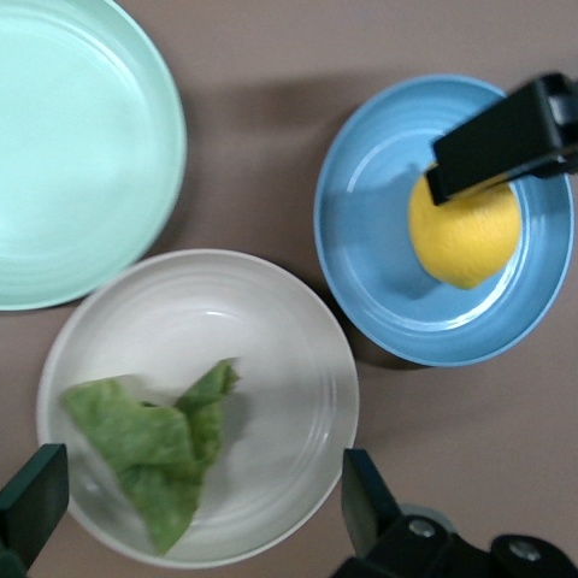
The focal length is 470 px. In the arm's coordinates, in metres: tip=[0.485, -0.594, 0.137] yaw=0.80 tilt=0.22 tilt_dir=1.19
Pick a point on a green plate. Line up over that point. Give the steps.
Green plate: at (16, 127)
Where the gripper would land: (176, 390)
Error right in the image ≈ -0.092 m
Error up in the image ≈ 0.163 m
Image right, in the arm's axes = (cos(yaw), sin(yaw)) = (cos(0.80), sin(0.80)) = (0.697, 0.717)
Image up, in the arm's axes = (-sin(yaw), cos(yaw)) = (-0.717, 0.697)
Move = error right × image right + error up × image up = -0.092 × (0.697, 0.717) + 0.163 × (-0.717, 0.697) = (-0.181, 0.048) m
New position = tip + move = (0.485, -0.594) + (-0.181, 0.048) = (0.304, -0.546) m
Distance to move = √((-0.181)² + 0.048²) = 0.187 m
Lined up already (within 0.02 m)? 0.187 ≥ 0.02, so no
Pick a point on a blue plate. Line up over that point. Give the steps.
Blue plate: at (430, 322)
Where the gripper would land: (176, 390)
Error right in the image ≈ 0.179 m
Error up in the image ≈ 0.038 m
Image right, in the arm's axes = (cos(yaw), sin(yaw)) = (cos(0.80), sin(0.80)) = (0.697, 0.717)
Image up, in the arm's axes = (-sin(yaw), cos(yaw)) = (-0.717, 0.697)
Move = error right × image right + error up × image up = 0.179 × (0.697, 0.717) + 0.038 × (-0.717, 0.697) = (0.098, 0.155) m
New position = tip + move = (0.485, -0.594) + (0.098, 0.155) = (0.583, -0.439) m
Distance to move = √(0.098² + 0.155²) = 0.183 m
Lined up already (within 0.02 m)? 0.183 ≥ 0.02, so no
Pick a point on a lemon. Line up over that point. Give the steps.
Lemon: at (465, 237)
Where the gripper would land: (176, 390)
Error right in the image ≈ 0.158 m
Error up in the image ≈ 0.091 m
Image right, in the arm's axes = (cos(yaw), sin(yaw)) = (cos(0.80), sin(0.80)) = (0.697, 0.717)
Image up, in the arm's axes = (-sin(yaw), cos(yaw)) = (-0.717, 0.697)
Move = error right × image right + error up × image up = 0.158 × (0.697, 0.717) + 0.091 × (-0.717, 0.697) = (0.045, 0.177) m
New position = tip + move = (0.485, -0.594) + (0.045, 0.177) = (0.530, -0.417) m
Distance to move = √(0.045² + 0.177²) = 0.183 m
Lined up already (within 0.02 m)? 0.183 ≥ 0.02, so no
